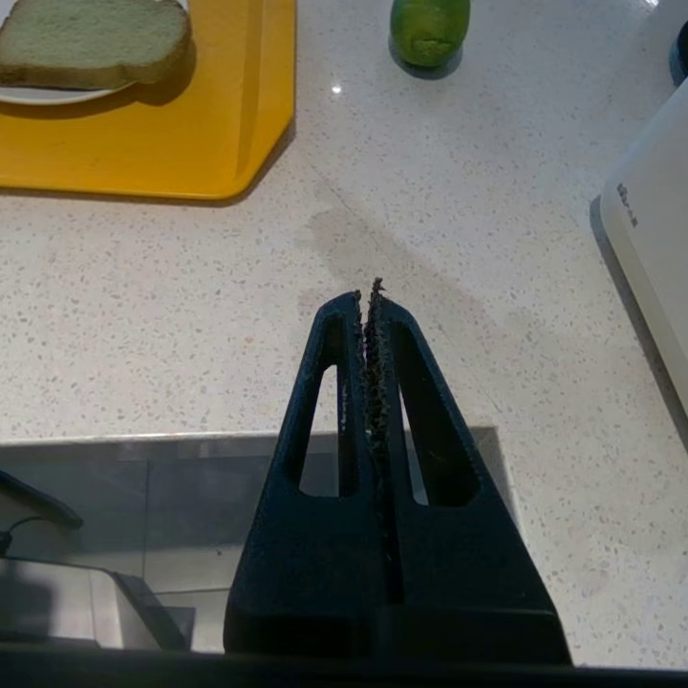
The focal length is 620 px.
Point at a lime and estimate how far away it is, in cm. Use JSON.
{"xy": [420, 32], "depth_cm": 47.0}
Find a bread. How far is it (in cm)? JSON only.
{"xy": [73, 44], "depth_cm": 43.7}
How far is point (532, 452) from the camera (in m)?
0.366
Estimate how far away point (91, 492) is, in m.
1.156
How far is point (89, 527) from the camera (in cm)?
112.5
